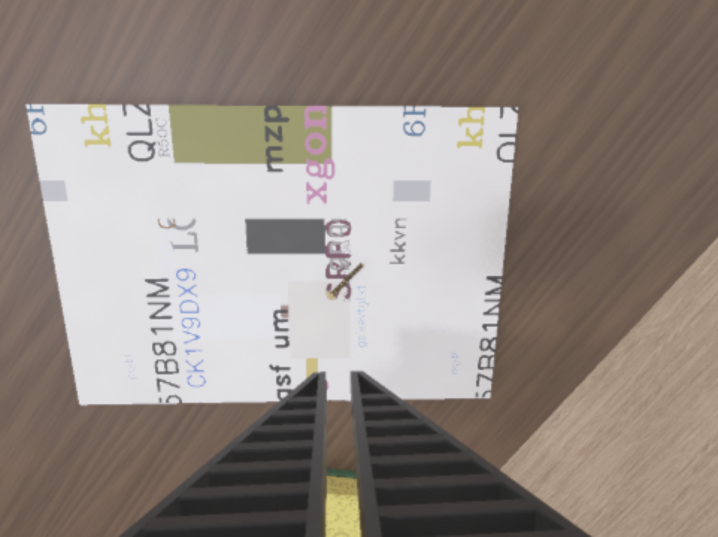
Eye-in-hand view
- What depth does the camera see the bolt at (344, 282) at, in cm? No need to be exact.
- I'd say 23 cm.
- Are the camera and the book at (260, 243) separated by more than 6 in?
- Yes.
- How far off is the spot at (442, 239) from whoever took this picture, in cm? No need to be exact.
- The depth is 23 cm.
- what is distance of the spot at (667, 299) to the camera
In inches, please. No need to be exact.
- The depth is 47 in.
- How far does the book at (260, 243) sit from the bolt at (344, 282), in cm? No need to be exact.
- Estimated: 5 cm.
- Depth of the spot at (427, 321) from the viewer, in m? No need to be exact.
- 0.24 m or so.
